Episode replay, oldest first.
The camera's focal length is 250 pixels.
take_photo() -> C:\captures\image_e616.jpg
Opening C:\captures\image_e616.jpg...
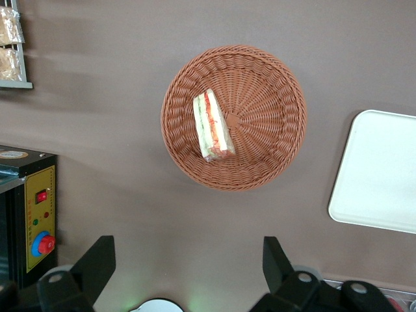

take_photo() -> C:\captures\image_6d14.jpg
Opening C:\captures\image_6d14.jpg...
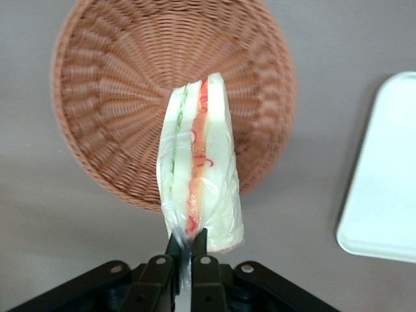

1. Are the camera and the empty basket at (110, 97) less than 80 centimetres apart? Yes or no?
yes
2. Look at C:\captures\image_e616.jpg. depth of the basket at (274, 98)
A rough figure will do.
53 centimetres
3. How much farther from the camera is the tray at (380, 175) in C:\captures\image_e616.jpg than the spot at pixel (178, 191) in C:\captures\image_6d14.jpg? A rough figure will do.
42 centimetres
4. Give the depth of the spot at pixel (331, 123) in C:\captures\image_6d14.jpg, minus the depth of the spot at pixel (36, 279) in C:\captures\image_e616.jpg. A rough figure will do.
-25 centimetres
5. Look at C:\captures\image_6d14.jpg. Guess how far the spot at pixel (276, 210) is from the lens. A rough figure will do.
39 centimetres
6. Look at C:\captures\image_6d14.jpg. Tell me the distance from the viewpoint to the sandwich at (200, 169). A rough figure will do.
16 centimetres
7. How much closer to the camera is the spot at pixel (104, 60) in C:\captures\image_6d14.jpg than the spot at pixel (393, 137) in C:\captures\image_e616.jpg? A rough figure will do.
22 centimetres
